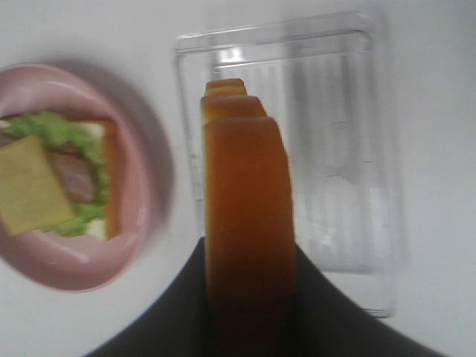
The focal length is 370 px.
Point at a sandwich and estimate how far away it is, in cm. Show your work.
Location: (58, 160)
Edges: (59, 114), (59, 233)
Span in the image = 233 - 114 = 119 px
Real span: about 10.9 cm
Distance from the camera = focal length * real span / span in the image = 370 * 10.9 / 119 = 33.9 cm
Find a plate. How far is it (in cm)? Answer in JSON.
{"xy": [83, 263], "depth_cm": 36.1}
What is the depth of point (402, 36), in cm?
26.5
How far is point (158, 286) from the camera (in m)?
0.353
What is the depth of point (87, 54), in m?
0.330
